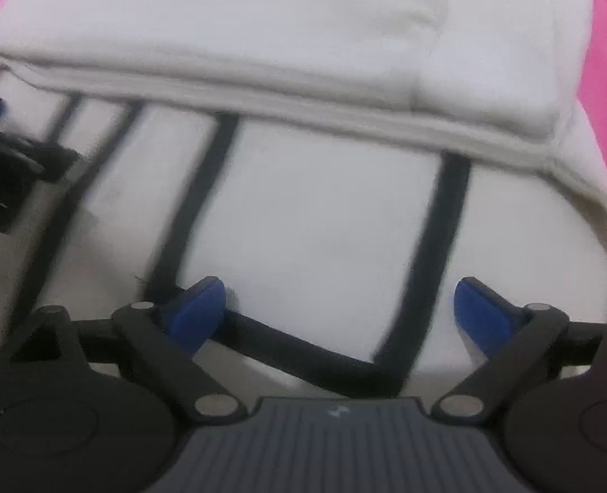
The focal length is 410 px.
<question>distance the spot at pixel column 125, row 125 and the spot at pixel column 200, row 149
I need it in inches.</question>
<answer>Just about 2.0 in.</answer>
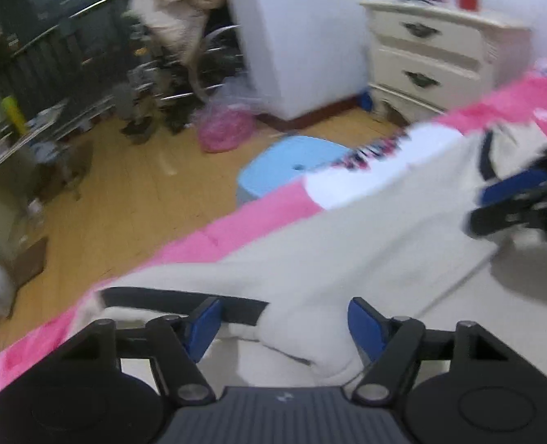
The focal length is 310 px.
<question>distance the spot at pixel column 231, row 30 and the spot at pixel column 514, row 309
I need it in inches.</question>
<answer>Just about 59.0 in.</answer>
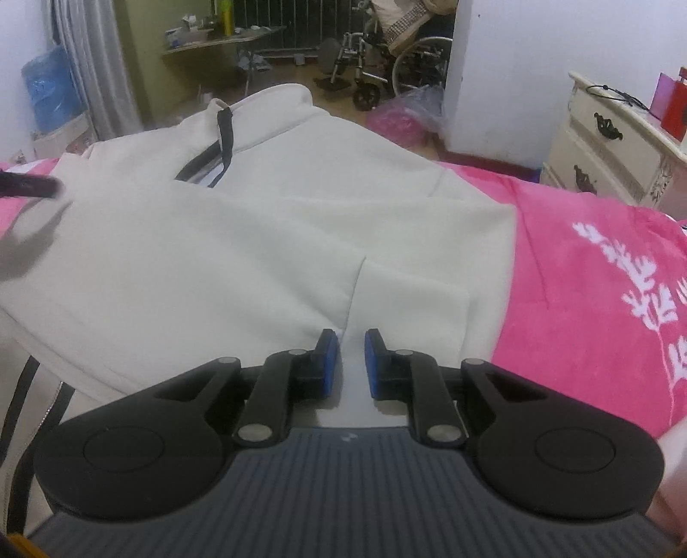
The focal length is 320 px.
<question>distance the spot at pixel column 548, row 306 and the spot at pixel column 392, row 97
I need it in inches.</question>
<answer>Just about 62.4 in.</answer>
